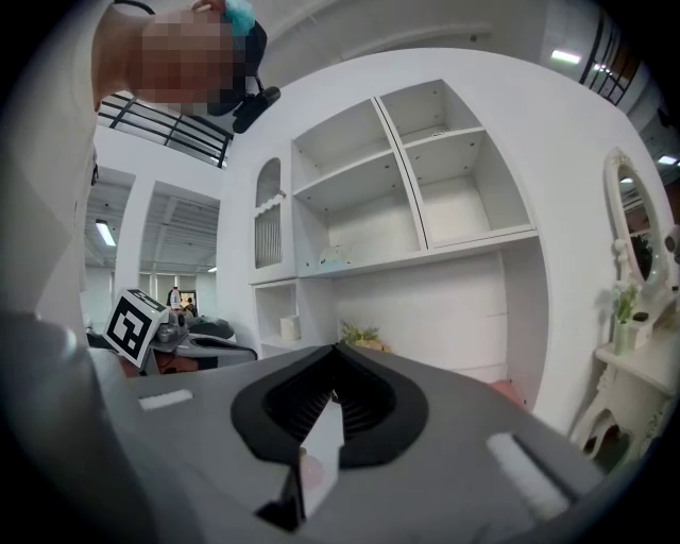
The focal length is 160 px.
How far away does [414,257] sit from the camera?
15.54 inches

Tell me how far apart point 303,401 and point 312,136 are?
926 millimetres

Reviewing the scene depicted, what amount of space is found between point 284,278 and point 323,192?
0.38 metres

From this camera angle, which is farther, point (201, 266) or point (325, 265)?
point (201, 266)

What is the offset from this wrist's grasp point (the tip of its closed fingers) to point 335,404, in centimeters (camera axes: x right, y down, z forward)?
(-0.2, 48.9, 42.4)

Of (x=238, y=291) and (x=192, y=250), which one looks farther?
(x=192, y=250)

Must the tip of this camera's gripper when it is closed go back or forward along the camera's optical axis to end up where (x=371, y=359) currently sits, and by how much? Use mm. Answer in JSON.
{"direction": "back", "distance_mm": 22}

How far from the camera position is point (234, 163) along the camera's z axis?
1.57 m

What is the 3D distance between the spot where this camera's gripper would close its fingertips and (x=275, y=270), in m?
0.56

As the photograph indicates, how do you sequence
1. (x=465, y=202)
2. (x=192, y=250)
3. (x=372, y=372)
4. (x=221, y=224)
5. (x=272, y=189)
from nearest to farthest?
(x=372, y=372) < (x=465, y=202) < (x=272, y=189) < (x=221, y=224) < (x=192, y=250)

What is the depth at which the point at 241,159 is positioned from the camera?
1.45m

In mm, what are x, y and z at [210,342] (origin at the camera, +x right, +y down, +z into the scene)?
(-188, 110, 190)

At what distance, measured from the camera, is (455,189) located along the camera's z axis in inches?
21.26

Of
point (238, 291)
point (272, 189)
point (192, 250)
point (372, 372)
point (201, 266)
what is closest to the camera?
point (372, 372)

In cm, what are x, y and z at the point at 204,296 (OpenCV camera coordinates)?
(-548.9, 115.8, 547.0)

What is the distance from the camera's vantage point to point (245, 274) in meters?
1.19

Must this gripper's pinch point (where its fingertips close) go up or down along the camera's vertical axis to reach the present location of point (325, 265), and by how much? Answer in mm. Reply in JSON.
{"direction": "up", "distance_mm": 68}

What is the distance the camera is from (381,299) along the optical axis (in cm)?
67.3

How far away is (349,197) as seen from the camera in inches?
26.74

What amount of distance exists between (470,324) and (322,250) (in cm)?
69.1

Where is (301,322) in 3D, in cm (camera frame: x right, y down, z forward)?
(-12.7, 18.7, 53.8)

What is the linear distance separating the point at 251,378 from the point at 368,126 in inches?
36.69

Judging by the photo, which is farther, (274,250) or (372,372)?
(274,250)

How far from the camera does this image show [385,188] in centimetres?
62.8

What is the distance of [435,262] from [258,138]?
6.320ft

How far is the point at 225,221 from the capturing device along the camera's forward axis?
1.49 meters

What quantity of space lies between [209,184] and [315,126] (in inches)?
73.22
